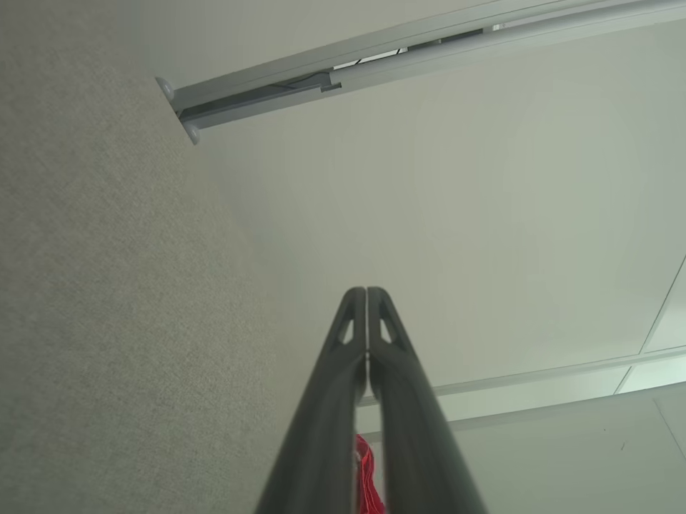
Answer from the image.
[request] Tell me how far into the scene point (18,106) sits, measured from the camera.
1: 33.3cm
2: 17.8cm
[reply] 2: 17.8cm
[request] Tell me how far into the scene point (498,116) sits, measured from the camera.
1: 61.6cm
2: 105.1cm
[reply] 1: 61.6cm
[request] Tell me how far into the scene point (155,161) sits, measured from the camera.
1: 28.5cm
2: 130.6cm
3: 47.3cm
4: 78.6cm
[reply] 1: 28.5cm
